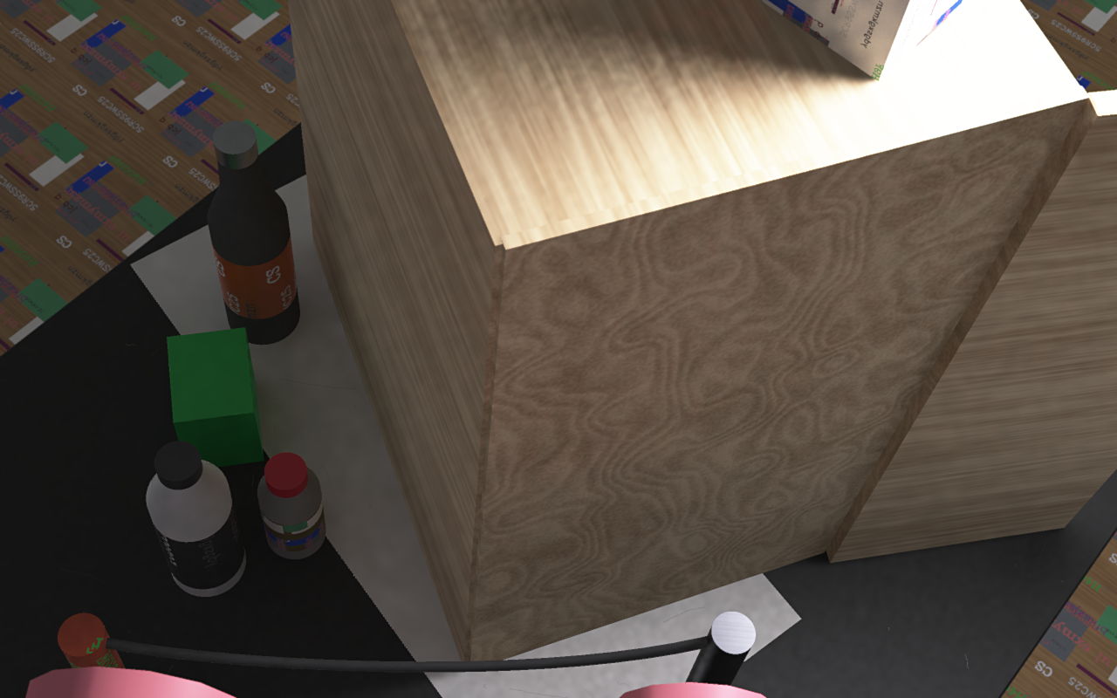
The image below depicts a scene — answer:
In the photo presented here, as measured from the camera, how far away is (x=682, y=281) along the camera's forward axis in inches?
27.90

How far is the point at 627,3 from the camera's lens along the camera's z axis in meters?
0.710

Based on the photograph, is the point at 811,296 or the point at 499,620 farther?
the point at 499,620

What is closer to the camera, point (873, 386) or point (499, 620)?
point (873, 386)

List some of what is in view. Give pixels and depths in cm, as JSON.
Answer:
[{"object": "bottle", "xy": [251, 241], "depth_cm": 109.8}]

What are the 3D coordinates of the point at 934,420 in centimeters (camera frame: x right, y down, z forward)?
(24.5, 4.7, 96.2)

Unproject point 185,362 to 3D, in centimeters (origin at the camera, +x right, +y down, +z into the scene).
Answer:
(-28.1, 1.0, 111.3)

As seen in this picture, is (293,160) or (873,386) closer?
(873,386)

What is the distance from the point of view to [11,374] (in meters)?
1.187

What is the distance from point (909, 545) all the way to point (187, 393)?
56.8 centimetres

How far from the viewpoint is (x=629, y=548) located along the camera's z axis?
99.3 centimetres

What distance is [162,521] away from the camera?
1.002 meters

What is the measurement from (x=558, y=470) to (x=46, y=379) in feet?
1.770

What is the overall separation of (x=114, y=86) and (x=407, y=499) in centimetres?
163.7

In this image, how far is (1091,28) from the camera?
2.794 m

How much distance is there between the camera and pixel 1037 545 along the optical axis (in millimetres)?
1181

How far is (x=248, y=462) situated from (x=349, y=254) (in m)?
0.203

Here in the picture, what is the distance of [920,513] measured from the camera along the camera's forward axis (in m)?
1.099
